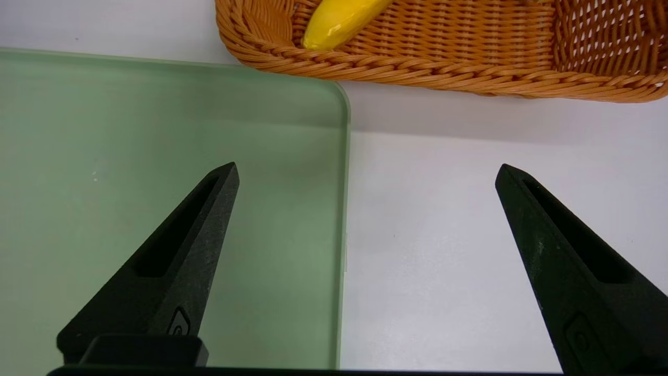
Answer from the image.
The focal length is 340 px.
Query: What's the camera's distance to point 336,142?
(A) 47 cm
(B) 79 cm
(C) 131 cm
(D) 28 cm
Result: D
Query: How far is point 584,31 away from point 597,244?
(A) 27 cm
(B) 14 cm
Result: A
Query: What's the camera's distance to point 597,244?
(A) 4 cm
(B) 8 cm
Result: B
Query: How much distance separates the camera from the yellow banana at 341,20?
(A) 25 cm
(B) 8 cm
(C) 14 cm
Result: A
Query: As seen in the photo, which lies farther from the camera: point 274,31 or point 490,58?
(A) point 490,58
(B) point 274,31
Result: A
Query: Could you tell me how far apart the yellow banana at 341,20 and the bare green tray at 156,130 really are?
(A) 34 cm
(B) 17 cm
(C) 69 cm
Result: B
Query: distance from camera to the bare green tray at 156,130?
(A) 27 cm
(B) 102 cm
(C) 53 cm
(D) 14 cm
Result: A
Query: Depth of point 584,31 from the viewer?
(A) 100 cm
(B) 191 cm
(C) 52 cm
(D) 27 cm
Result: D
